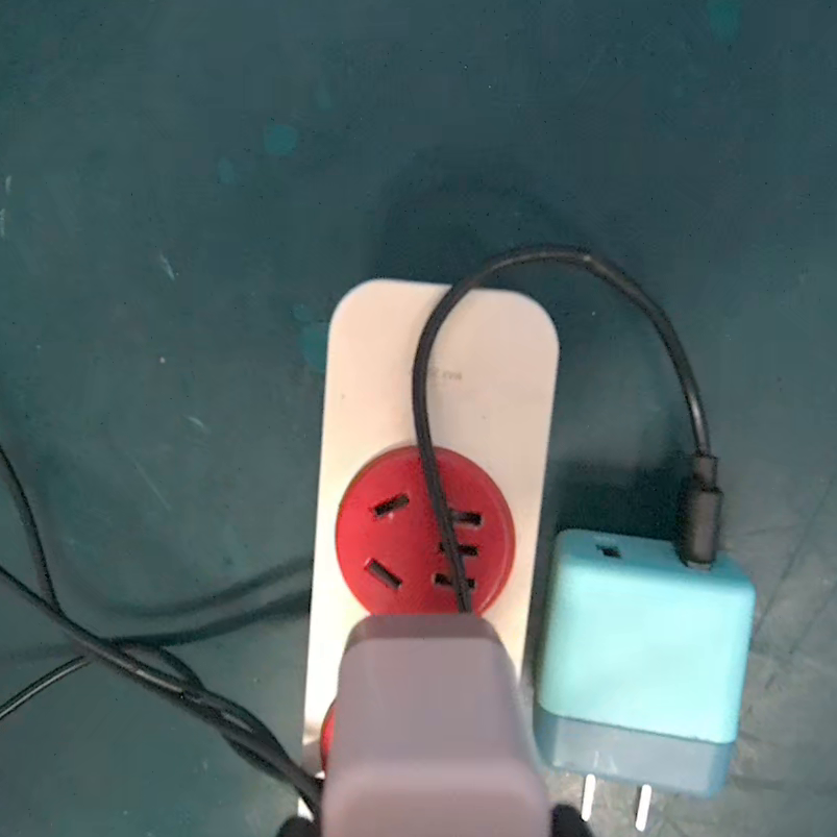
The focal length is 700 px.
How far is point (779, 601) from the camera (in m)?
0.167
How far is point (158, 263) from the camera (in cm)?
17.5
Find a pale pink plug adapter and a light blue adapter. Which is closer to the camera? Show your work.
Pale pink plug adapter: pixel (427, 740), depth: about 8.0 cm
Light blue adapter: pixel (643, 678), depth: about 14.9 cm
Depths: 8.0 < 14.9
Closer to the camera: pale pink plug adapter
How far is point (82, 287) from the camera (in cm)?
17.9
